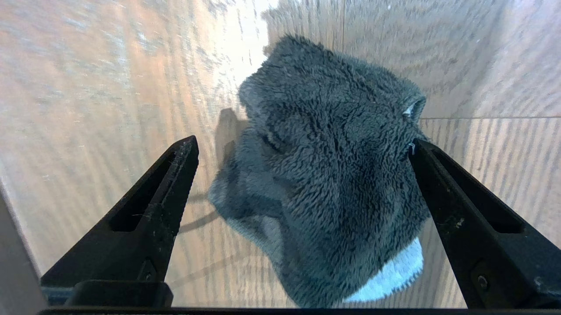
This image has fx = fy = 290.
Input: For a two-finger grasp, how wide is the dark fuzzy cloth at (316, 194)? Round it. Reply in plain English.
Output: Somewhere near 11 cm.
